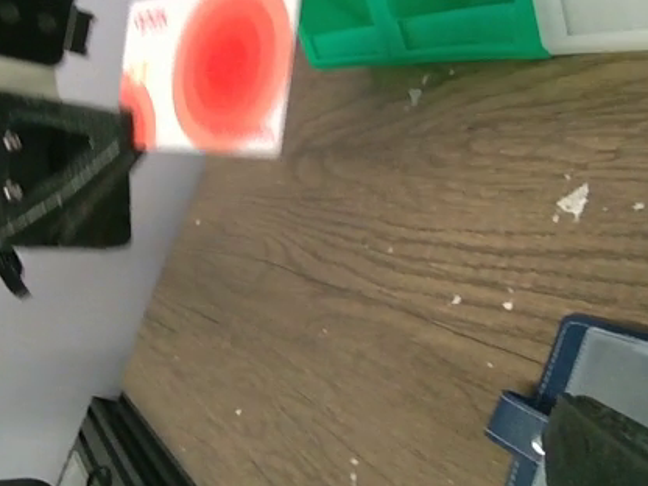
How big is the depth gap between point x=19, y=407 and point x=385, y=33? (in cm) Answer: 29.6 cm.
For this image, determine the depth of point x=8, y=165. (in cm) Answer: 23.8 cm.
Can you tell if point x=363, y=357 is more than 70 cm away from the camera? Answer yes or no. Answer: No.
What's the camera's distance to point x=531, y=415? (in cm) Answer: 26.5 cm.
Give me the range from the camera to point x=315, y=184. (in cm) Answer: 49.7 cm.
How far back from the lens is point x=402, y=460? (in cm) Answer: 33.0 cm.
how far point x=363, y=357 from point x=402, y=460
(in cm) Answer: 6.9 cm.
